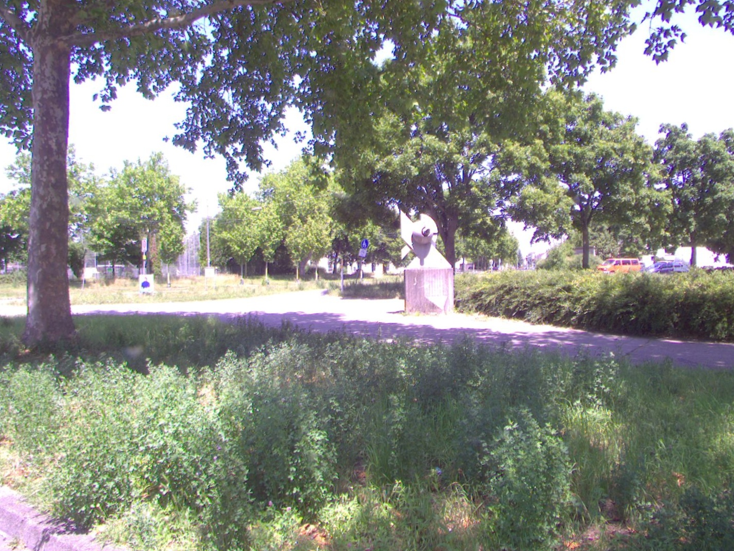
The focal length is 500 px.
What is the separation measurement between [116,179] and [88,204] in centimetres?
739

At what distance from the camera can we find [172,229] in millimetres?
45733

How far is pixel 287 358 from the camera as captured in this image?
681 centimetres

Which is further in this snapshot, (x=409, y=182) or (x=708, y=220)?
(x=708, y=220)

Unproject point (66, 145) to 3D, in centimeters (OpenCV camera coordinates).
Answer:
(-503, -209, 867)

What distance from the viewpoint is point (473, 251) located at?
6788 cm

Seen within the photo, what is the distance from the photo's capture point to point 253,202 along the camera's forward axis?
63812mm

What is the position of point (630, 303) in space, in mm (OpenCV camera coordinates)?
(5519, 560, 10345)

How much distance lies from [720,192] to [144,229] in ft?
202

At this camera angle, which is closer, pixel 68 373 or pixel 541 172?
pixel 68 373

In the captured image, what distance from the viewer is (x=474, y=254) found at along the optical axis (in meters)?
68.1

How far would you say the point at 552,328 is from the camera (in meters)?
12.1

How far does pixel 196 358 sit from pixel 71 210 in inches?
136

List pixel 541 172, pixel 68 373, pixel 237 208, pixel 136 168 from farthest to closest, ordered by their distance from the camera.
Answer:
pixel 237 208 > pixel 136 168 > pixel 541 172 > pixel 68 373

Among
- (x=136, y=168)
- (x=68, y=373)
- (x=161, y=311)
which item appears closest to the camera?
(x=68, y=373)

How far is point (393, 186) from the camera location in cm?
2303

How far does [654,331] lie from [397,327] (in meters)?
6.02

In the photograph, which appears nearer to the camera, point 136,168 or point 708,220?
point 708,220

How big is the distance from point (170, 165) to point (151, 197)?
12.8 feet

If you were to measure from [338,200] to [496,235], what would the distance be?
10.4m

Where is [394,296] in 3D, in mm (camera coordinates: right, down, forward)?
(1382, 997, 24907)

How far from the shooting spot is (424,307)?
15.7 m

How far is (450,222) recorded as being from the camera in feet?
86.5
